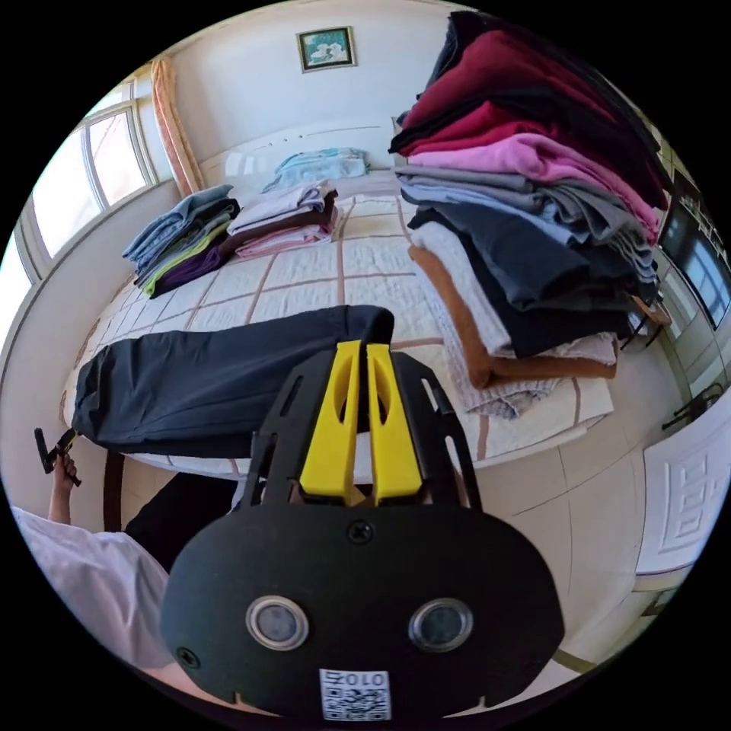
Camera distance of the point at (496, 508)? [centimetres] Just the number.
65.5
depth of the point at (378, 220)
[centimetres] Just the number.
55.7
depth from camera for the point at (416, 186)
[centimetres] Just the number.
21.9
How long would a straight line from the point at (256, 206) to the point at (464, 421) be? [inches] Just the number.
26.7
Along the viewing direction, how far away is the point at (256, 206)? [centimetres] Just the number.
42.4
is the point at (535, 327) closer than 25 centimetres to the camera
Yep
